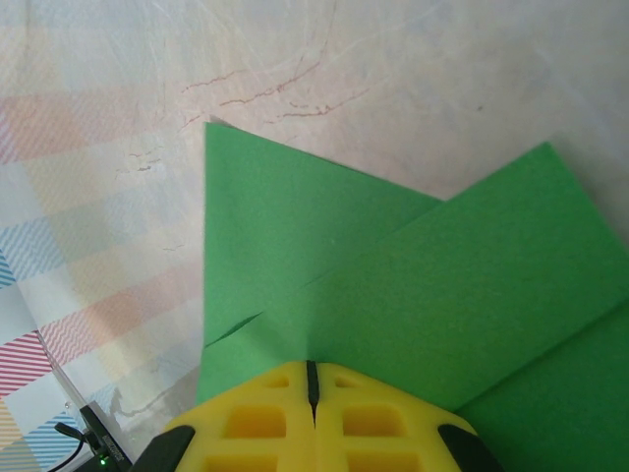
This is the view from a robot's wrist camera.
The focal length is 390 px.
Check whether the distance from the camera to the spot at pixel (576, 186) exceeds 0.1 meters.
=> No.
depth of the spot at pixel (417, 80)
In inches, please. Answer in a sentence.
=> Relative to the camera, the spot at pixel (417, 80) sits at a depth of 2.0 inches.
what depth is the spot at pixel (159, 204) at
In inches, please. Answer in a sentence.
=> The spot at pixel (159, 204) lies at roughly 4.7 inches from the camera.
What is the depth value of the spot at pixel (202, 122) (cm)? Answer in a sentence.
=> The estimated depth of the spot at pixel (202, 122) from the camera is 8.9 centimeters.
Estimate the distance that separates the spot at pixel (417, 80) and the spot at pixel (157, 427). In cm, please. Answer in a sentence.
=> The real-world distance between the spot at pixel (417, 80) and the spot at pixel (157, 427) is approximately 26.6 centimeters.
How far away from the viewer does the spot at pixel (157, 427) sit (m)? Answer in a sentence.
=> In this image, the depth of the spot at pixel (157, 427) is roughly 0.246 meters.
